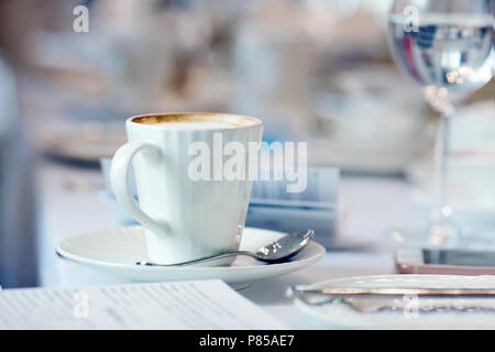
**Question:** How far away does the white saucer at (134,249) sit from the point where this was shot (mm)? No need to be exact. Answer in JSON.
**Answer:** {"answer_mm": 735}

**Question:** depth of the white ceramic mug at (174,188)
I need it in mm. No need to be exact. Answer in JSON.
**Answer:** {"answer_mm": 680}

**Question:** Now find how far the white saucer at (134,249) is from the white ceramic mug at (174,188). I need it in mm. No need to be exact. Answer in JSON.
**Answer:** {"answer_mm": 73}

**Question:** distance from the spot at (262,190) to the spot at (222,158) (mm)? No need to be exact. Answer in JSON.
**Answer:** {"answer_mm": 132}

**Question:** Between the spot at (70,243) and the spot at (275,270), how far is it (mm)? No need to be exact. Answer in JSON.
**Answer:** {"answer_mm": 133}

**Question:** Of the spot at (262,190) and the spot at (275,270), is the latter farther from the camera? Answer in JSON.
**Answer:** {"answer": false}

**Question:** What's the camera's distance to the spot at (222,158) (mm)? No need to be exact. Answer in JSON.
**Answer:** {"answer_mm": 672}

